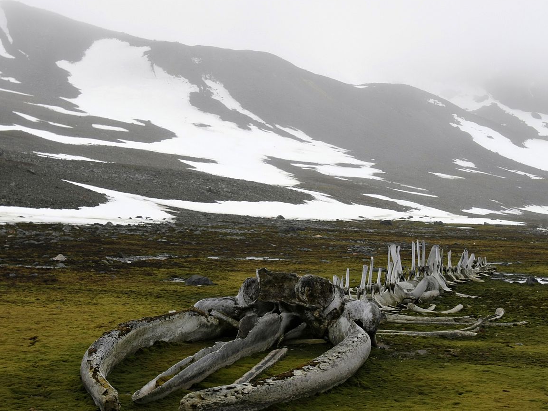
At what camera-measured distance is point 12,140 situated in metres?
64.7

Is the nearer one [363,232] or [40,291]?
[40,291]

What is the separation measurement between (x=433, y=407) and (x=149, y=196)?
42223mm

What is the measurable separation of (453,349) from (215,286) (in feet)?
23.0

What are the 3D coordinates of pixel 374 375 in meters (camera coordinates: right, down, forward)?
(1.15, 1.95, 6.05)

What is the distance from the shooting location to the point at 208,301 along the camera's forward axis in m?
7.38

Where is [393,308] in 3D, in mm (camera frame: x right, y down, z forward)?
(2328, 2003, 10244)

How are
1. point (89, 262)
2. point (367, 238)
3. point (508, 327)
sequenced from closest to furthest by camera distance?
point (508, 327)
point (89, 262)
point (367, 238)

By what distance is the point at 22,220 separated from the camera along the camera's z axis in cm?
2433

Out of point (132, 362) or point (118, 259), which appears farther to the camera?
point (118, 259)

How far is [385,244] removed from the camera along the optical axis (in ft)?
102

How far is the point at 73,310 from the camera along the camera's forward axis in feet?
29.3

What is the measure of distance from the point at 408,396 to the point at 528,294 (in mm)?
9952

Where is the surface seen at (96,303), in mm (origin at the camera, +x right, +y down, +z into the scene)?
(-3271, 1817, 9815)

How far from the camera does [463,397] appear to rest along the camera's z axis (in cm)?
525

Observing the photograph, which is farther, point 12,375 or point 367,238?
point 367,238

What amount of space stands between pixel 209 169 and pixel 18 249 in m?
58.0

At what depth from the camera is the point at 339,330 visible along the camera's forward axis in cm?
681

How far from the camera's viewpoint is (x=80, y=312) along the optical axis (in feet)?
29.0

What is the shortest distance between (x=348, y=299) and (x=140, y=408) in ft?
13.4

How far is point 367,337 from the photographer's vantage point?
6560 mm

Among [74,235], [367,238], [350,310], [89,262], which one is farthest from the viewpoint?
[367,238]

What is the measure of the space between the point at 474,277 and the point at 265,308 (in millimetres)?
11959
